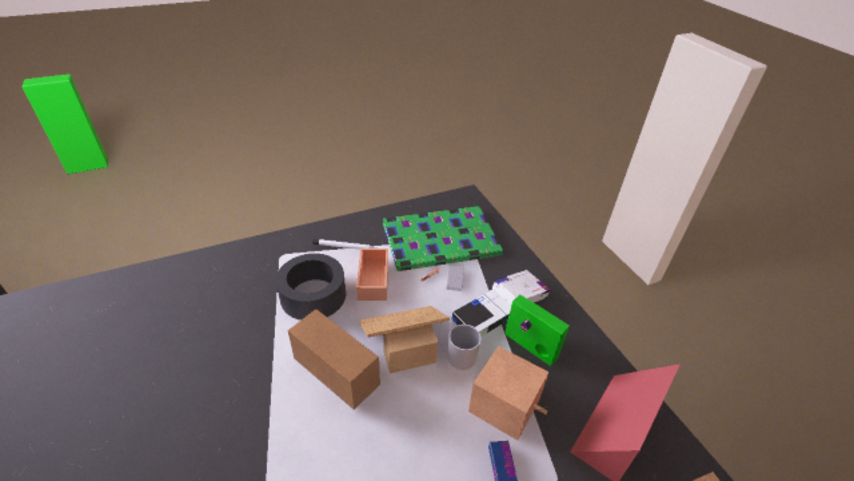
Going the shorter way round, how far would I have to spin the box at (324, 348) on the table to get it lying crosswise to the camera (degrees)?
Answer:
40
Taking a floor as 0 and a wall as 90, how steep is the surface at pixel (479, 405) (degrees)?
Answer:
90
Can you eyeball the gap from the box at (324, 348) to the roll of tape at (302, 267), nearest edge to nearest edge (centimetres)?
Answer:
3.7
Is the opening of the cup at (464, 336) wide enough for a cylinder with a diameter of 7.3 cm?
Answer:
No
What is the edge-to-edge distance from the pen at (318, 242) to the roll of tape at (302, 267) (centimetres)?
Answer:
6.9
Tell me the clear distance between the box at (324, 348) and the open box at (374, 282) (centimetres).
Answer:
9.4
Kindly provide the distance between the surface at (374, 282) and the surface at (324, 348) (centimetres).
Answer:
20.7
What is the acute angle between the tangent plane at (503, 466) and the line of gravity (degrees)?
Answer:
89
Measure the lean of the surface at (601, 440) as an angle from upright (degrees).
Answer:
36
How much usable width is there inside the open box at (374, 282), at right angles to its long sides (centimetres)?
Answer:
4.2
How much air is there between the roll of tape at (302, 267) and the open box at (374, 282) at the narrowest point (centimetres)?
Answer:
2.0
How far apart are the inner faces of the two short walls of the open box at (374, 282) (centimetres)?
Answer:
8.9
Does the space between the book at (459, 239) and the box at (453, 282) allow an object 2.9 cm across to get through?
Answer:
No
